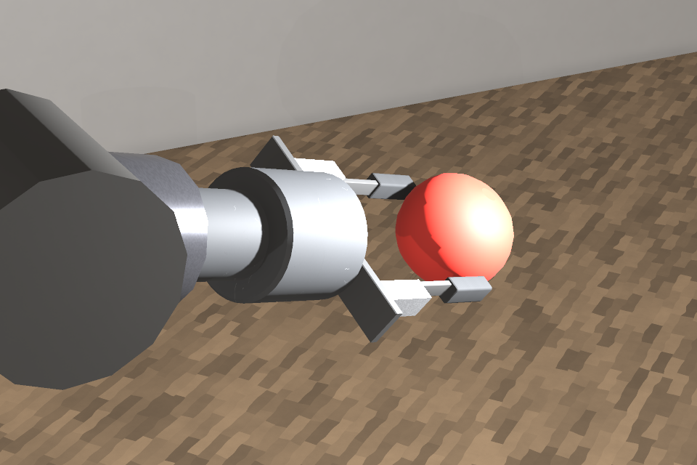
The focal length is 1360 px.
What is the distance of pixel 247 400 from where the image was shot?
92.46 inches

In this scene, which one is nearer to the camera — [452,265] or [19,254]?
[19,254]

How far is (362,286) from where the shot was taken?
0.725 metres

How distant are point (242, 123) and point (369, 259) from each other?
73.7cm

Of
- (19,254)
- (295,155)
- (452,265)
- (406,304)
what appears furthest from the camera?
(295,155)

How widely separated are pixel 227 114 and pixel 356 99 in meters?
0.365

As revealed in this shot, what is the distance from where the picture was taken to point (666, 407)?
2.339 metres

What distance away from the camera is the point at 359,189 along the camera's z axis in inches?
32.05

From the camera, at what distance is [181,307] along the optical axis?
8.653ft

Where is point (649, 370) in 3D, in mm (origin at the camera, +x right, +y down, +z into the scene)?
(542, 248, 2448)

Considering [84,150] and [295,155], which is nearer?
[84,150]

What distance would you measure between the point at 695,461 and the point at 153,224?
180.3 centimetres

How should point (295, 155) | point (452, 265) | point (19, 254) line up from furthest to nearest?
1. point (295, 155)
2. point (452, 265)
3. point (19, 254)

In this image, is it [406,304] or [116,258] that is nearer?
[116,258]

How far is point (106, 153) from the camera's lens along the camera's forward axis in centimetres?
57.1

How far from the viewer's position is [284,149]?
2.504 ft

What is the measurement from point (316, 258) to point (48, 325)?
176 mm

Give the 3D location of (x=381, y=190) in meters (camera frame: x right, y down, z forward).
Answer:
(0.020, -0.025, 0.826)

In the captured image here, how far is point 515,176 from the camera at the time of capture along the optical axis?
321.0 centimetres

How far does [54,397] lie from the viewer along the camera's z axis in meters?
2.354

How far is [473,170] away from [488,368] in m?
0.885

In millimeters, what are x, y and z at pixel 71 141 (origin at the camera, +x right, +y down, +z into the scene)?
(-116, -38, 567)

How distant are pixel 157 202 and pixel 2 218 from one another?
0.212 feet
